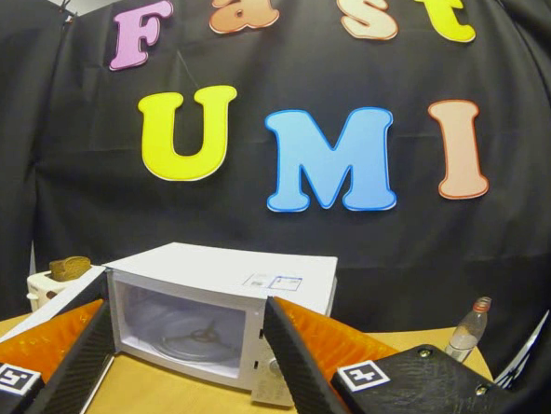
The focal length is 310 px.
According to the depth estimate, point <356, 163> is 77 cm from the camera.
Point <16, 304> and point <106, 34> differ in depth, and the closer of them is point <16, 304>.
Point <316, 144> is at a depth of 78 cm.
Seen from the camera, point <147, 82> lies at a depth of 88 cm.
